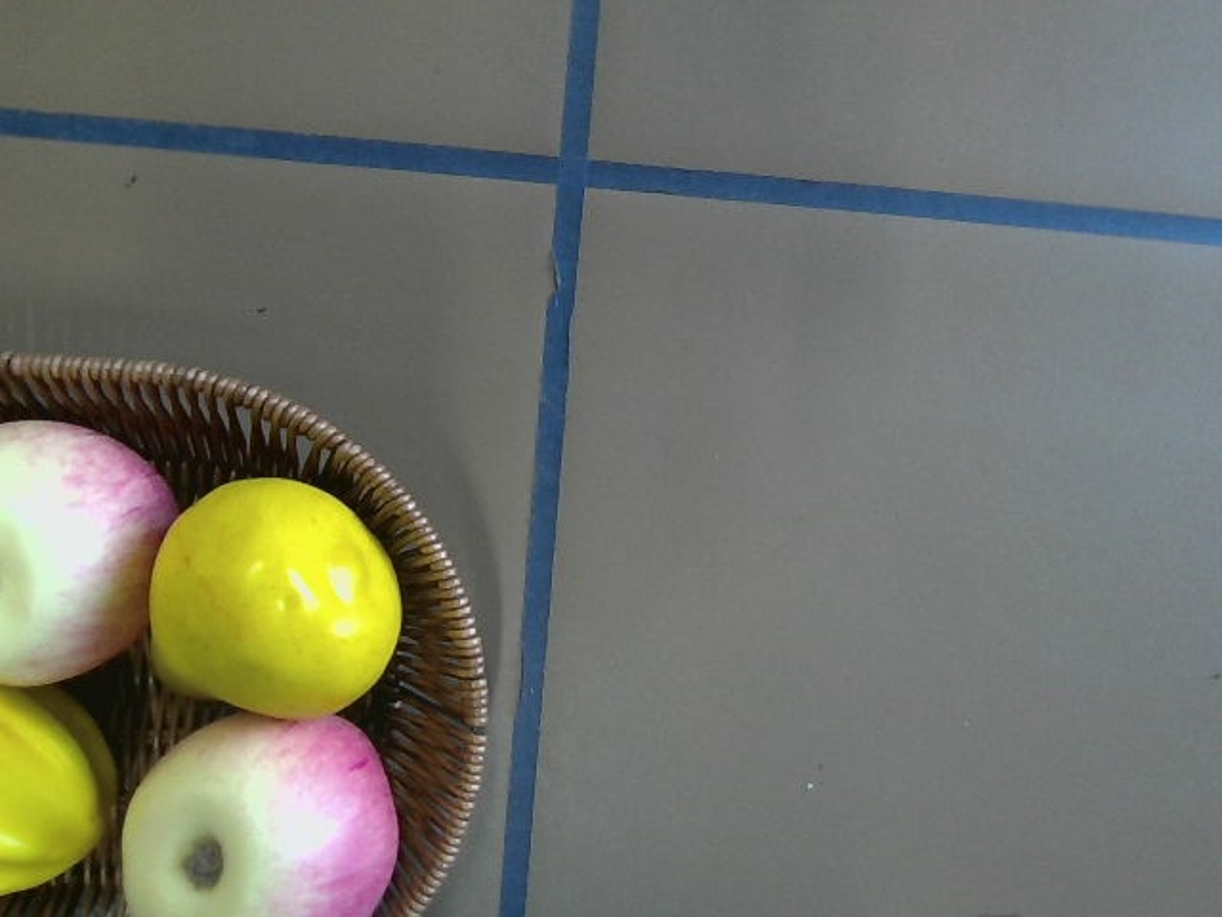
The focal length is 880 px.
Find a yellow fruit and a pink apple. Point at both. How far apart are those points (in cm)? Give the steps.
Yellow fruit: at (273, 597), depth ≈ 25.0 cm
Pink apple: at (86, 507), depth ≈ 25.9 cm
Difference in the image plane ≈ 6.4 cm
Depth difference = 25.9 − 25.0 = 0.9 cm
Total distance = √(difference in the image plane² + depth difference²) = √(6.4² + 0.9²) = 6.5 cm
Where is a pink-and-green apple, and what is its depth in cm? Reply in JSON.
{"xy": [264, 816], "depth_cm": 25.5}
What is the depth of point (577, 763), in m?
0.339
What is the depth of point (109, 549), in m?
0.262
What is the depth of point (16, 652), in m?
0.252
